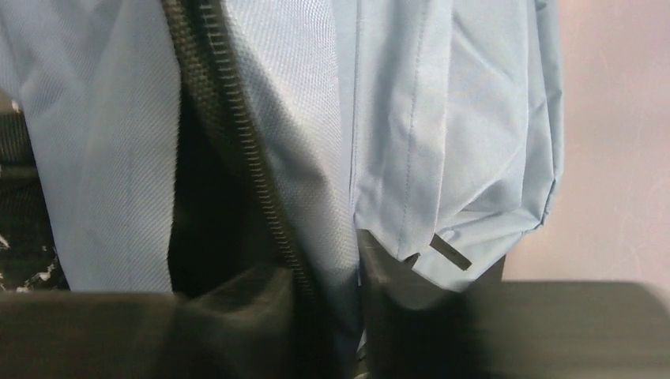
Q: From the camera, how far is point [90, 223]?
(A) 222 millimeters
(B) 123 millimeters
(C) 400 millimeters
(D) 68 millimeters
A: B
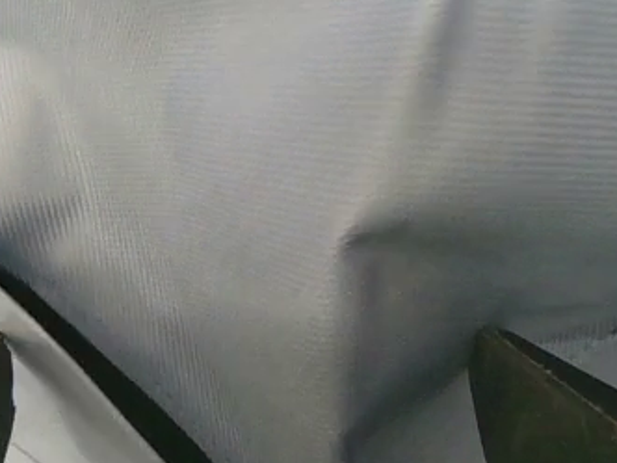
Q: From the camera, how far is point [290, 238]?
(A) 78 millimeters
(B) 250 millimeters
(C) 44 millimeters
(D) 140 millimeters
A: D
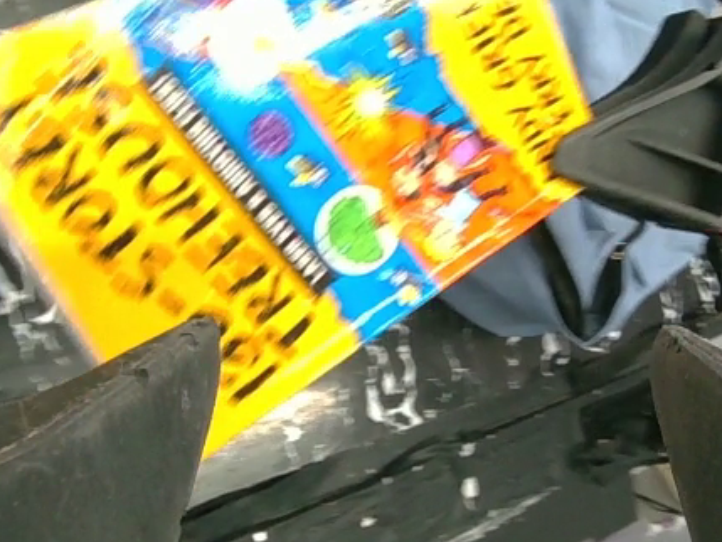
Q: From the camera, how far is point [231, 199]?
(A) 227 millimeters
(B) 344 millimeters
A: A
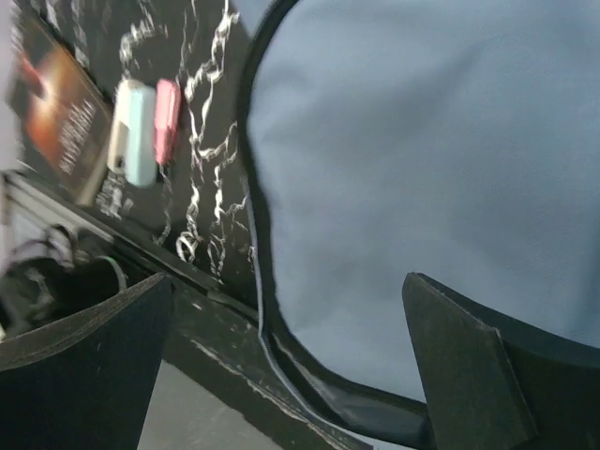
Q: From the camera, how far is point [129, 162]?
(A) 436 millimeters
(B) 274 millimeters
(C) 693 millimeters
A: A
